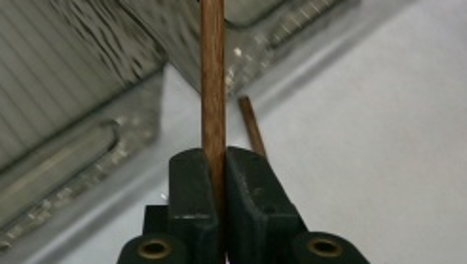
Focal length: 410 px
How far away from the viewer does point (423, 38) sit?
31 cm

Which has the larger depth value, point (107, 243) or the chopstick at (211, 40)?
point (107, 243)

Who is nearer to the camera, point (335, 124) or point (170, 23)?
point (170, 23)

